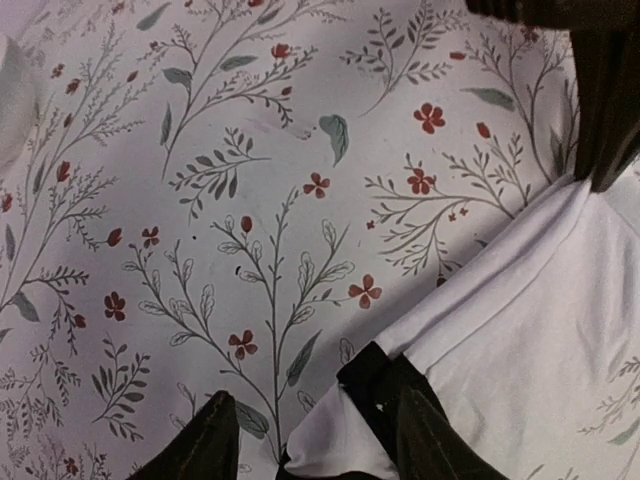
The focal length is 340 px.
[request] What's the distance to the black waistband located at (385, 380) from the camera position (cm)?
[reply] 11.9
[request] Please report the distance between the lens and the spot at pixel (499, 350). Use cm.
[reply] 11.5
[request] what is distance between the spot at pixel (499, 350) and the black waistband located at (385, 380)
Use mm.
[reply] 46
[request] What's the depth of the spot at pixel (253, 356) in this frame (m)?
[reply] 0.152
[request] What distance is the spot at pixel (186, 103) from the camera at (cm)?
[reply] 18.0
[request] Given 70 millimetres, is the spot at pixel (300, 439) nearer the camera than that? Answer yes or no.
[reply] No.
